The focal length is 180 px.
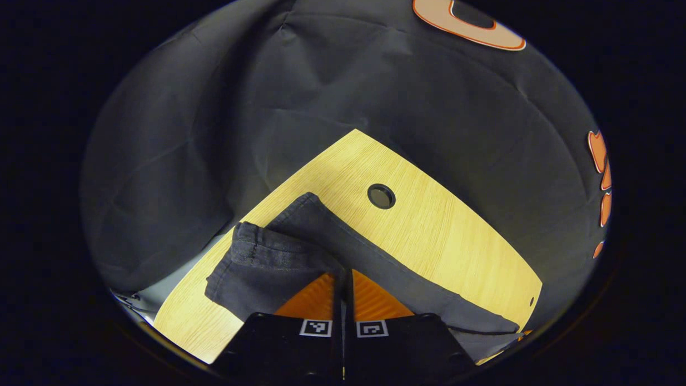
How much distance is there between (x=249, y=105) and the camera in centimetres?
39.3

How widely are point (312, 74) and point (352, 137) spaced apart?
215 millimetres

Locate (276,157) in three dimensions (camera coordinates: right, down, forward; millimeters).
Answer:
(-224, -138, 562)

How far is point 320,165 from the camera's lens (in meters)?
0.34

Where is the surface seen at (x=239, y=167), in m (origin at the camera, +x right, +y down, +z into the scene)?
(-0.366, -0.106, 0.551)

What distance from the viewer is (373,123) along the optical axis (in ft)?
1.24

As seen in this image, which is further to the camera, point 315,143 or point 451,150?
point 315,143

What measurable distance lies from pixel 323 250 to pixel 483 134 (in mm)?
359

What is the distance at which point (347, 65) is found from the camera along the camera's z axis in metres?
0.29

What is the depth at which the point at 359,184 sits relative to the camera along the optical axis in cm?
33.2

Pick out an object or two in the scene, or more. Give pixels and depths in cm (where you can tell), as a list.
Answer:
- light wooden table (445, 232): 32.0 cm
- hemmed cuff (249, 243)

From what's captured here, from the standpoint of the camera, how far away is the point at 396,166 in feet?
1.28

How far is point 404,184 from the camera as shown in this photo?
1.202ft

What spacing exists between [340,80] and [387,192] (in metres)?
0.30

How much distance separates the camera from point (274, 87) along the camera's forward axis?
374 mm

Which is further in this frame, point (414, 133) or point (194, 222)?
point (194, 222)

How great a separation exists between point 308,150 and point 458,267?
52.1 centimetres
